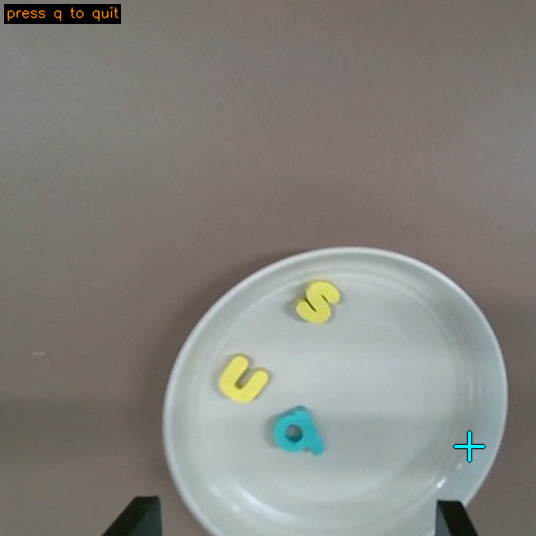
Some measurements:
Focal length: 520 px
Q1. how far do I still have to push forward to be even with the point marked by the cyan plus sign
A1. approx. 0.161 metres

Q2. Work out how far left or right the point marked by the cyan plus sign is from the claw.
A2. right 0.096 metres

